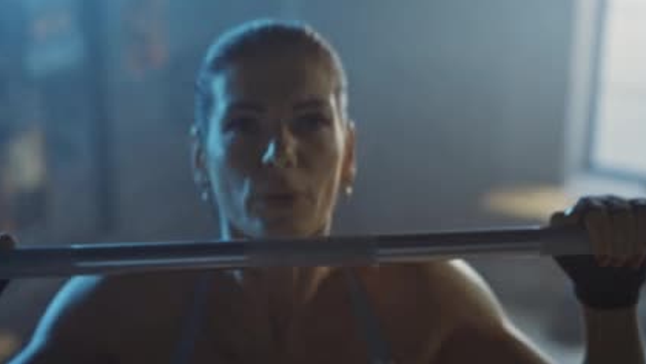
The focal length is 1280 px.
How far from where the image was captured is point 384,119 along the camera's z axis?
14.4 feet

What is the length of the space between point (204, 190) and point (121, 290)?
0.16 m

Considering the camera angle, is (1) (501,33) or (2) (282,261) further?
(1) (501,33)

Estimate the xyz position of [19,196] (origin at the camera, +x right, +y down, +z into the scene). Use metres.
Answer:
(-0.86, 0.04, 3.60)

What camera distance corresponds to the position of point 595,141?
428 centimetres

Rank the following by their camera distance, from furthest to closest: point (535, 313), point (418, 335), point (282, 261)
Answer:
point (535, 313) > point (418, 335) > point (282, 261)

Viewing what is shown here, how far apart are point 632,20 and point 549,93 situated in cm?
34

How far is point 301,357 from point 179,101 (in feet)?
9.25

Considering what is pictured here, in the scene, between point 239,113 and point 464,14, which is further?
point 464,14

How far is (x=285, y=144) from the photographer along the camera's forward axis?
51.4 inches

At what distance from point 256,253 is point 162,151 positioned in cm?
299

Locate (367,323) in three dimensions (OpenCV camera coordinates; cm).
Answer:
(5, 15, 139)

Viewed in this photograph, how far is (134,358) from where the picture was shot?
1.35 metres

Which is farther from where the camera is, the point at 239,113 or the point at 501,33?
the point at 501,33

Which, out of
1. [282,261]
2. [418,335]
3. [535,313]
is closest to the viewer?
[282,261]

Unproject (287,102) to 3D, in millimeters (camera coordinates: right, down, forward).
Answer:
(-37, -83, 1335)

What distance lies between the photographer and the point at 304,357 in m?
1.38

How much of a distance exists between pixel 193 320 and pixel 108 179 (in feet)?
8.53

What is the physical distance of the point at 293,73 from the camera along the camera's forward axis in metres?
1.35

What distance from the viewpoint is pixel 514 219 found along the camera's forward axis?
13.5 feet

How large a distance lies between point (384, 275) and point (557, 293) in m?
2.78

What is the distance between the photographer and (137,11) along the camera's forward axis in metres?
3.89

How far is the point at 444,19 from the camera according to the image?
4.18 metres
